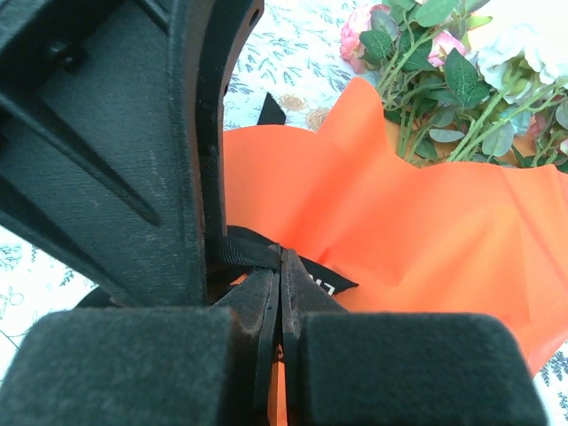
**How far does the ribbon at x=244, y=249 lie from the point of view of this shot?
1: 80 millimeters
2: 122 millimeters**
2: 122 millimeters

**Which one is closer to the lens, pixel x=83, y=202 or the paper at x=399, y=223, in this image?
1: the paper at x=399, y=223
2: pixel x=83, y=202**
2: pixel x=83, y=202

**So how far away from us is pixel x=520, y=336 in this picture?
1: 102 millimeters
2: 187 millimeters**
2: 187 millimeters

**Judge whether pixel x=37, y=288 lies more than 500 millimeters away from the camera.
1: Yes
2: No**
2: No

